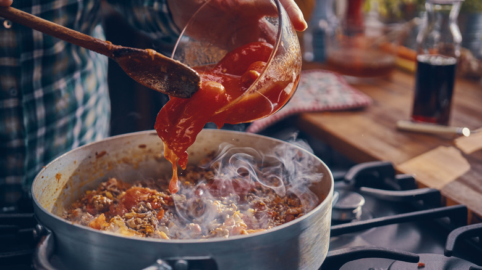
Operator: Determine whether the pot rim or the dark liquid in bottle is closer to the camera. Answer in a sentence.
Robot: In the comparison between the pot rim and the dark liquid in bottle, the closer to the camera is the pot rim.
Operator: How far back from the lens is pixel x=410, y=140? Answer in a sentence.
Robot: The photo places pixel x=410, y=140 at a depth of 970 mm.
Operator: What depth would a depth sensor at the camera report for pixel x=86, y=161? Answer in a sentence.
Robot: From where the picture was taken, pixel x=86, y=161 is about 731 mm away.
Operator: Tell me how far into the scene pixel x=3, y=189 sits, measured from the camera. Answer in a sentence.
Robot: The distance from the camera to pixel x=3, y=189 is 835 mm.
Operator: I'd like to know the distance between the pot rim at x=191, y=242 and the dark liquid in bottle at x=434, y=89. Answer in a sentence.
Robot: The estimated distance from the dark liquid in bottle at x=434, y=89 to the pot rim at x=191, y=242 is 586 mm.
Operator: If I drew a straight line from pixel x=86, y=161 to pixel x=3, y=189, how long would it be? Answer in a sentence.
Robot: As the crow flies, pixel x=86, y=161 to pixel x=3, y=189 is 179 mm.
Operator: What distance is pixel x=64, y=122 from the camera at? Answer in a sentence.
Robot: The camera sees pixel x=64, y=122 at a depth of 874 mm.
